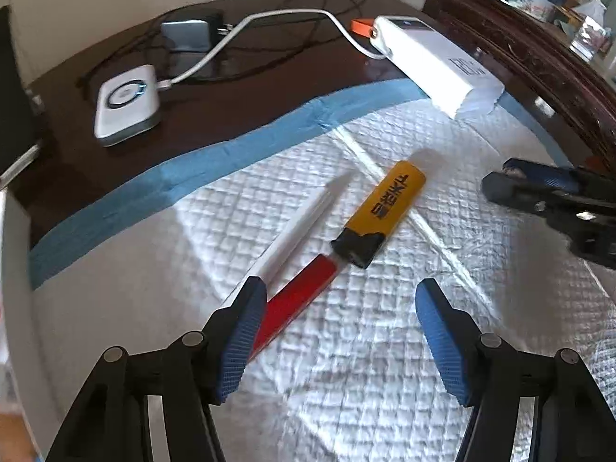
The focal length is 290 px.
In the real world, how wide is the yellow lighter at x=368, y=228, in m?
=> 0.022 m or so.
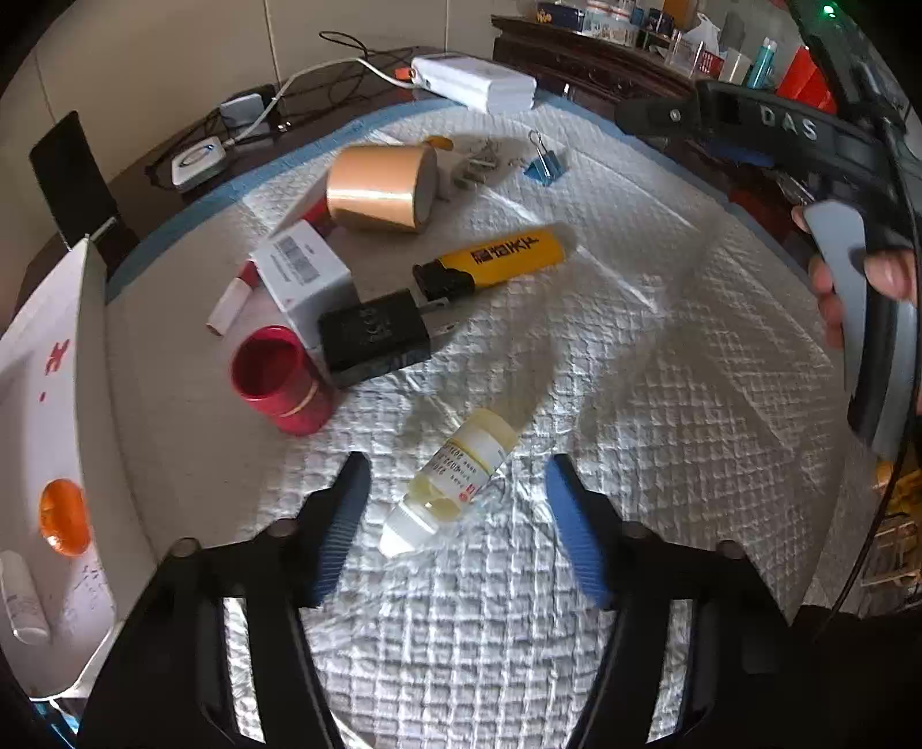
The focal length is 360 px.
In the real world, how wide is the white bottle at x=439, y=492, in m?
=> 0.021 m or so.
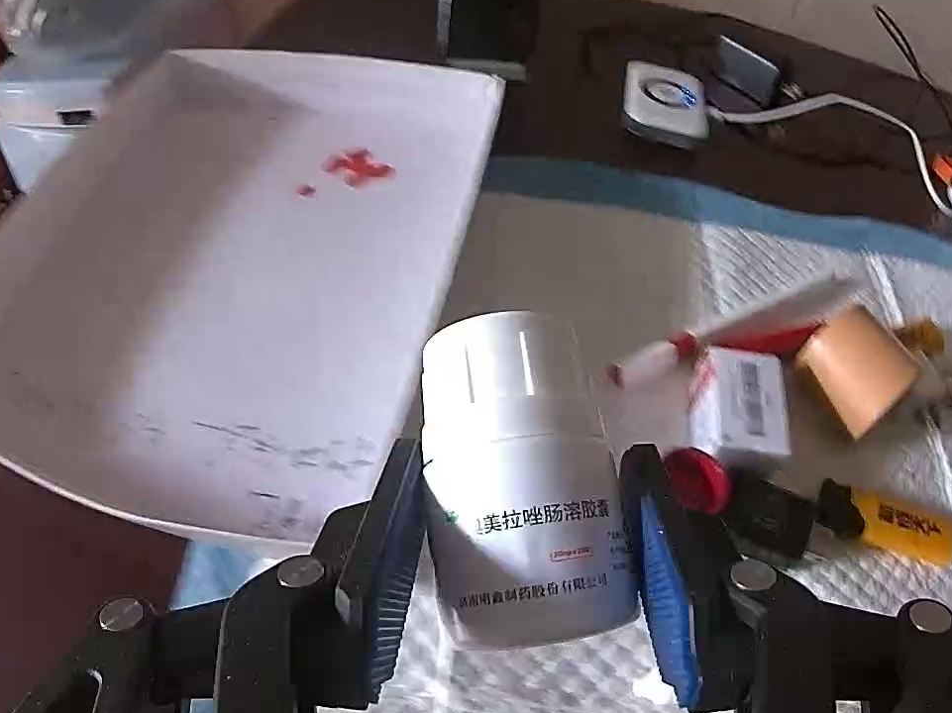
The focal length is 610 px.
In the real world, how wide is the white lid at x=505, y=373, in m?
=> 0.031 m or so.
